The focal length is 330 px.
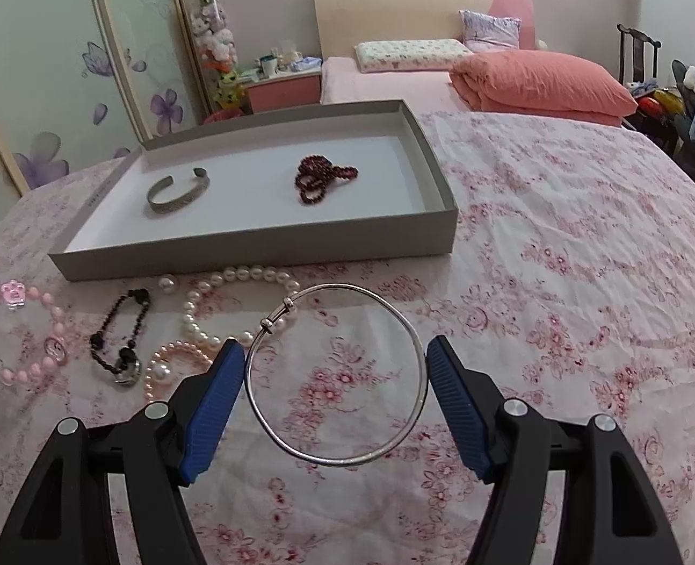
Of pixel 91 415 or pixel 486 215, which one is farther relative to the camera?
pixel 486 215

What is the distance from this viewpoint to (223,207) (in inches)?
10.40

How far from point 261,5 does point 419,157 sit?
2156 millimetres

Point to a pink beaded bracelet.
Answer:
[23,334]

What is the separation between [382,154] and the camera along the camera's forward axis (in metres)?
0.297

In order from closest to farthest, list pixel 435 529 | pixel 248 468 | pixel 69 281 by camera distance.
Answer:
1. pixel 435 529
2. pixel 248 468
3. pixel 69 281

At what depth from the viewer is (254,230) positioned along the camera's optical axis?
0.602 ft

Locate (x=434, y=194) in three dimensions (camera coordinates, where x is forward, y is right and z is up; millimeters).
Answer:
(224, 62, 61)

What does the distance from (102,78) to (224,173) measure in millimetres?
1394

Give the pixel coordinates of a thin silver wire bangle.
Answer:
(338, 373)

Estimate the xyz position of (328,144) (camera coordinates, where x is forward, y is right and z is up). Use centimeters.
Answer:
(32.0, -1.9, 14.1)

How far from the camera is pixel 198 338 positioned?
173mm

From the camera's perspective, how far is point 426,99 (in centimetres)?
118.4

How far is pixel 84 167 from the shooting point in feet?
3.130

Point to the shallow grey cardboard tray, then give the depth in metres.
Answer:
[250, 244], 0.192 metres

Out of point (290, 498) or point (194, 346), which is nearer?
point (290, 498)

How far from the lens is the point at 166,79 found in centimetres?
145.7

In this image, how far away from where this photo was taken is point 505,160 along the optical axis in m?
0.276

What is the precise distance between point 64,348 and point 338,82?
5.322 ft

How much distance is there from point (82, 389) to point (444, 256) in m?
0.253
